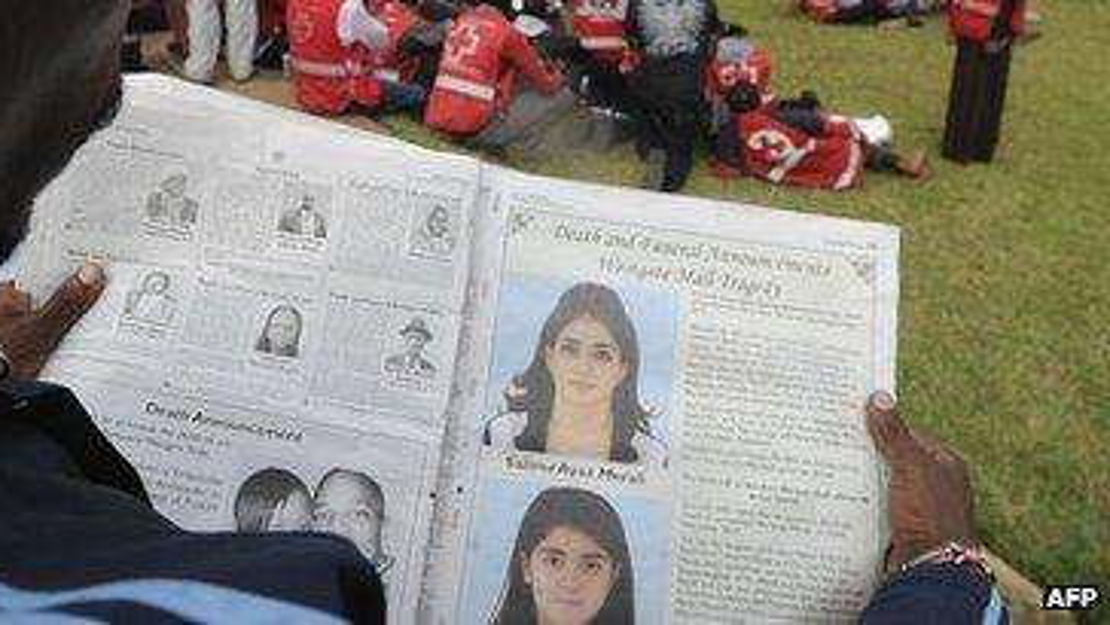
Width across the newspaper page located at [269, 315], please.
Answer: 28cm
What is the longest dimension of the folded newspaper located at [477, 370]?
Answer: 54cm
